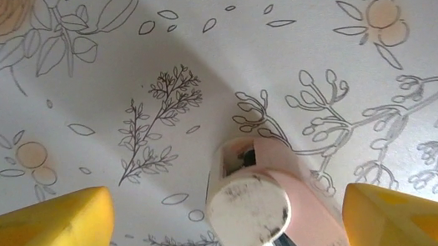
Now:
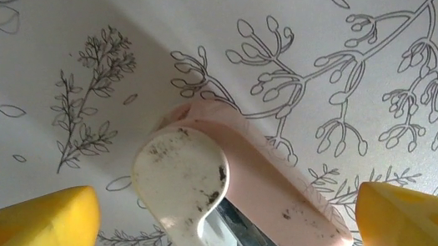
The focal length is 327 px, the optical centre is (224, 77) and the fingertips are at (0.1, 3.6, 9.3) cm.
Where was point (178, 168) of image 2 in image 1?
[248, 207]
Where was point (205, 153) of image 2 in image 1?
[273, 196]
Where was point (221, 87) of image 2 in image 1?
[277, 126]
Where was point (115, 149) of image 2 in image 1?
[174, 170]
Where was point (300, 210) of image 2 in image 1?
out of view
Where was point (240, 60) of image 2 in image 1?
[297, 105]
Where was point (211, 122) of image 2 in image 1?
[280, 170]
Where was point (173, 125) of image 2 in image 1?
[247, 170]
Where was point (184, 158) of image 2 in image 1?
[255, 199]
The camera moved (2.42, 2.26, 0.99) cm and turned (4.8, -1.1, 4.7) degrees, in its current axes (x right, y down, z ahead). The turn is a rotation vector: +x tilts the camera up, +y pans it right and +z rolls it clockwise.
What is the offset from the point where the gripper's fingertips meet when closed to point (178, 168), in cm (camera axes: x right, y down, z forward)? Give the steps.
Match in image 1: (248, 207)
Lens distortion: small
With the camera's turn undone = (248, 207) rotated by (-4.8, 1.1, -4.7) degrees = (268, 237)
Parallax in x = 268 - 178 = 90 px
Pixels from centre = 268 - 224 = 44 px
Depth = (focal length * move right - pixels from centre * move ahead) / parallax = (327 * 2.42 - 44 * 0.99) / 90 = (791.34 - 43.56) / 90 = 747.78 / 90 = 8.3 cm
Right of the camera = (x - centre x) * depth / focal length = (178 - 224) * 8.3 / 327 = -1.2 cm
Down from the camera = (y - centre y) * depth / focal length = (168 - 77) * 8.3 / 327 = 2.3 cm
Offset = (right, down, depth) - fingertips = (-1.2, 2.3, 8.3) - (0.1, 3.6, 9.3) = (-1.3, -1.3, -1.0) cm
Between the fingers? maybe
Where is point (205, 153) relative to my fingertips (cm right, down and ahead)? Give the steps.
Match in image 1: (273, 196)
Lens distortion: small
With the camera's turn undone = (273, 196) rotated by (-4.8, 1.1, -4.7) degrees = (292, 224)
Parallax in x = 292 - 205 = 87 px
Pixels from centre = 292 - 224 = 68 px
Depth = (focal length * move right - pixels from centre * move ahead) / parallax = (327 * 2.42 - 68 * 0.99) / 87 = (791.34 - 67.32) / 87 = 724.02 / 87 = 8.3 cm
Right of the camera = (x - centre x) * depth / focal length = (205 - 224) * 8.3 / 327 = -0.5 cm
Down from the camera = (y - centre y) * depth / focal length = (153 - 77) * 8.3 / 327 = 1.9 cm
Offset = (right, down, depth) - fingertips = (-0.5, 1.9, 8.3) - (0.1, 3.6, 9.3) = (-0.6, -1.7, -1.0) cm
Between the fingers? no
